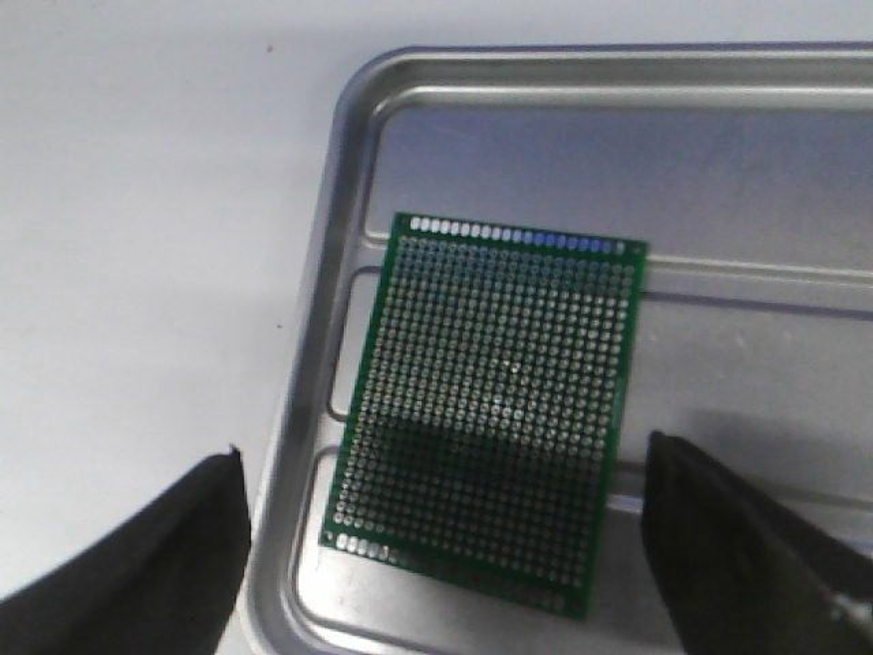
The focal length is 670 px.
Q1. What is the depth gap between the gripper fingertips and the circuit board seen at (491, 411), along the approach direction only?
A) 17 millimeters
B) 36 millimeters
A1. B) 36 millimeters

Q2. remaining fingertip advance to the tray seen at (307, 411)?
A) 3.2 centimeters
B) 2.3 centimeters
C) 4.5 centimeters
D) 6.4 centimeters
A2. C) 4.5 centimeters

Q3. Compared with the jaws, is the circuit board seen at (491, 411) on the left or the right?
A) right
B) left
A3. A) right

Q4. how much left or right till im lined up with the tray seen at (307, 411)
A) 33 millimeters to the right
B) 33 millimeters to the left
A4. B) 33 millimeters to the left

